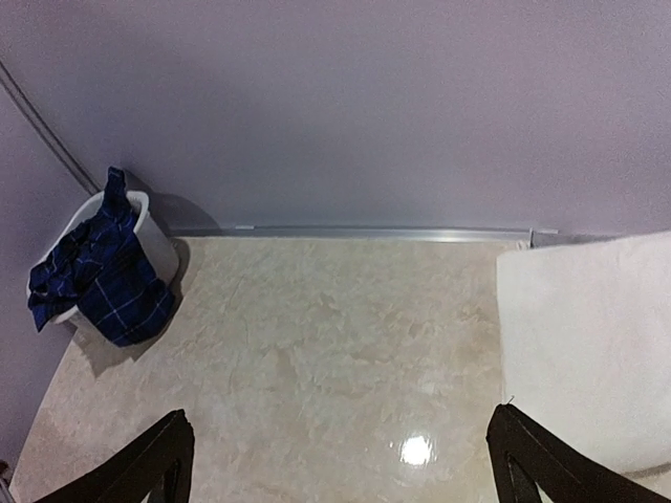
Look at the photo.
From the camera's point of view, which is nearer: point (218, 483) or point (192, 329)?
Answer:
point (218, 483)
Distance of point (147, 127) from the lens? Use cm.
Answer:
52.2
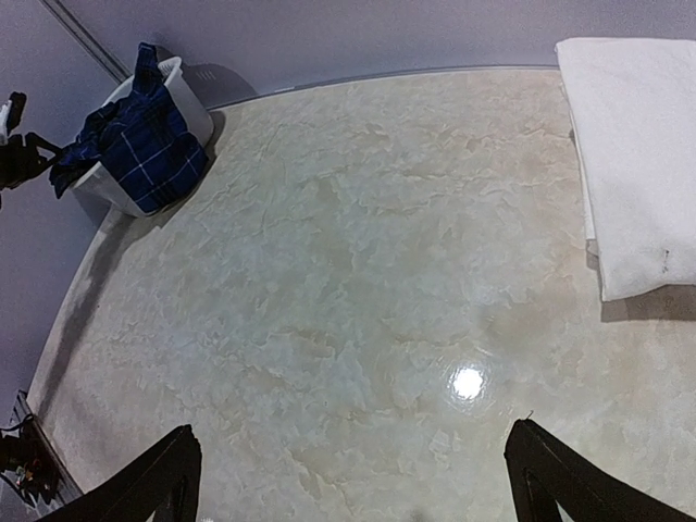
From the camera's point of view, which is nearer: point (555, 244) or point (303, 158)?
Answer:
point (555, 244)
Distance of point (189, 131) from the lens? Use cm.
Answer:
55.7
